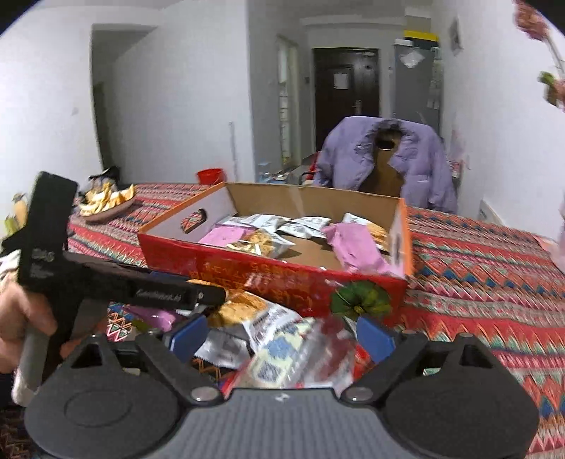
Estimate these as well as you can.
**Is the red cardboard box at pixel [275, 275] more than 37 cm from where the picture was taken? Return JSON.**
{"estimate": false}

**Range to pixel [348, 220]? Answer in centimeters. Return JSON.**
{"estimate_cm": 40.5}

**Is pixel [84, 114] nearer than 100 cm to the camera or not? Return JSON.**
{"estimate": false}

